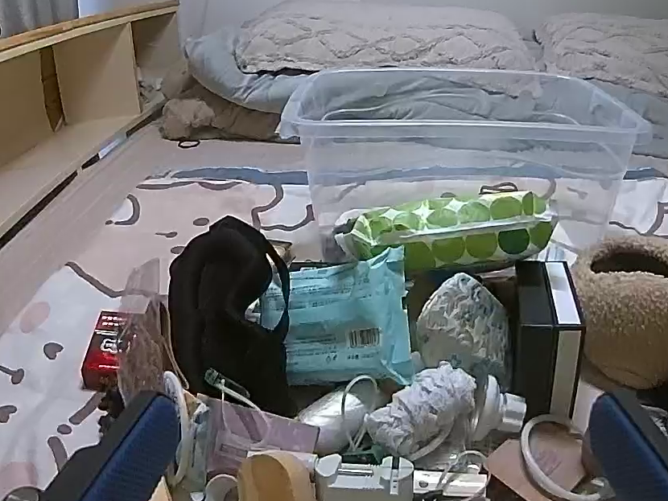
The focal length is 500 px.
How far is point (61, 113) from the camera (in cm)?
109.8
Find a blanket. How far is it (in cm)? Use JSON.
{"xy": [665, 80], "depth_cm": 101.0}
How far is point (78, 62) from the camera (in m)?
1.029
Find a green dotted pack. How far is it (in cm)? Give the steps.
Location: (447, 229)
Edges: (338, 244), (556, 220)
Span in the image = sqrt((556 - 338)^2 + (244 - 220)^2) = 219 px
Real span ≈ 17.5 cm
Distance from the camera = focal length * real span / span in the image = 500 * 17.5 / 219 = 40.0 cm
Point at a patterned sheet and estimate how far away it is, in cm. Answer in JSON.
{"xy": [6, 395], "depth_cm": 34.5}
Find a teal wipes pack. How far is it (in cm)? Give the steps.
Location: (339, 312)
Edges: (288, 327), (407, 315)
Span in the image = sqrt((407 - 288)^2 + (327 - 315)^2) = 120 px
Real span ≈ 9.4 cm
Distance from the camera = focal length * real span / span in the image = 500 * 9.4 / 120 = 39.2 cm
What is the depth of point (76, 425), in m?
0.335
